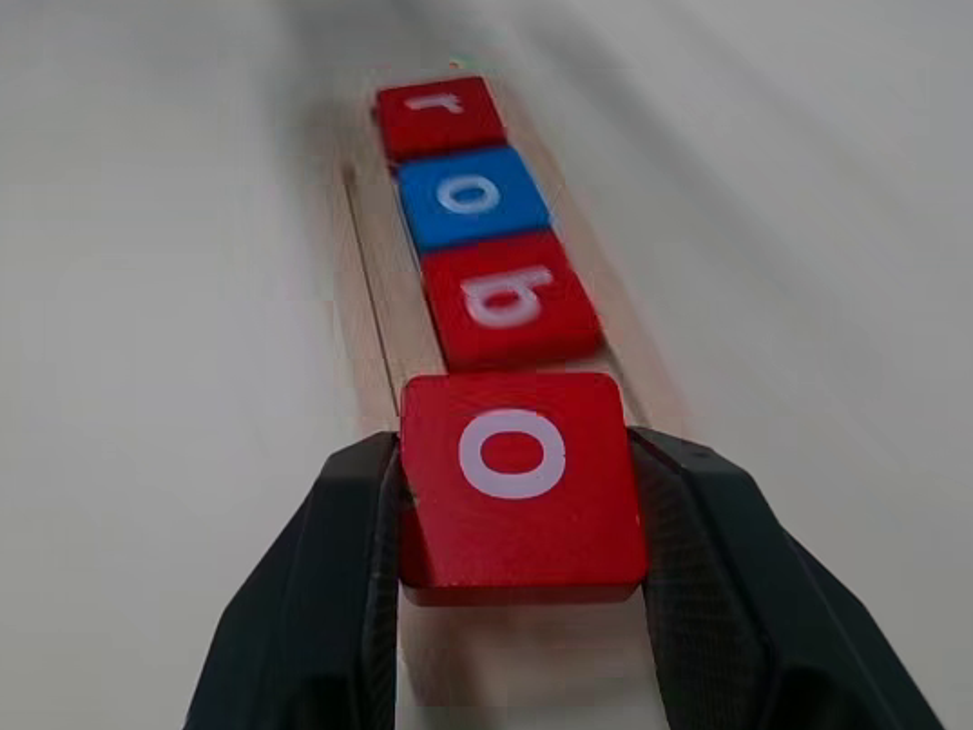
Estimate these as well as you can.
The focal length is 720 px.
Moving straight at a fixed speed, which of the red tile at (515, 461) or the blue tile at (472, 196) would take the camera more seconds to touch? the blue tile
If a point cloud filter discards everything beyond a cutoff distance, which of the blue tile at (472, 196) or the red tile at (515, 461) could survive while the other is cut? the red tile
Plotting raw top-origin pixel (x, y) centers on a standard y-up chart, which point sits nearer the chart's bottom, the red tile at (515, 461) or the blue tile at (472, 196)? the blue tile
